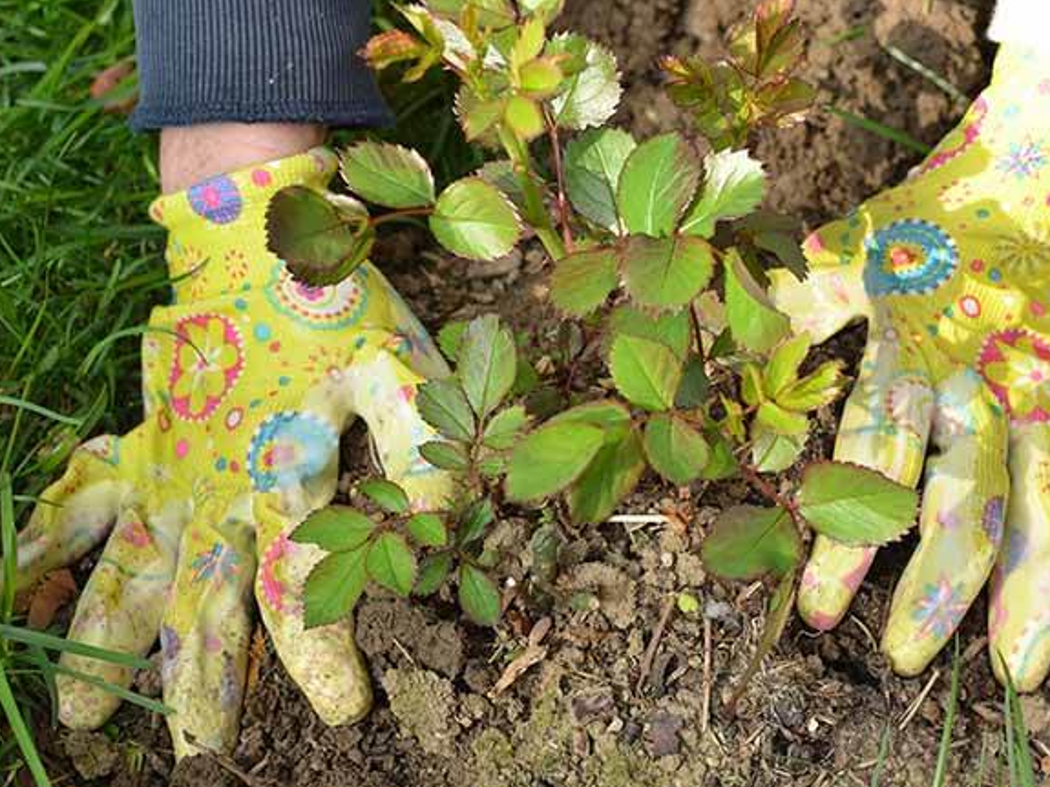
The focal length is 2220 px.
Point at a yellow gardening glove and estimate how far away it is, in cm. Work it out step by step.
Location: (994, 364)
Edge pixels: (999, 676), (1021, 52)
Apparent size = √((1021 - 999)² + (676 - 52)²) = 624 px
Actual size ≈ 21.6 cm
Depth = focal length · actual size / apparent size = 2220 · 21.6 / 624 = 76.8 cm
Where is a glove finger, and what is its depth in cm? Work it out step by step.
Location: (950, 524)
Edge pixels: (913, 674), (979, 382)
Apparent size = √((979 - 913)² + (674 - 382)²) = 299 px
Actual size ≈ 9.8 cm
Depth = focal length · actual size / apparent size = 2220 · 9.8 / 299 = 72.8 cm
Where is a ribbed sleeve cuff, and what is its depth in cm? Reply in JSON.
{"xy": [252, 4], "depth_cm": 77.1}
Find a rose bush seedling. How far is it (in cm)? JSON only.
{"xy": [607, 280], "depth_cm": 61.5}
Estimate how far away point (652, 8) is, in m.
0.860
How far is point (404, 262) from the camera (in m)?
0.828
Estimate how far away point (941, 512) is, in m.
0.729
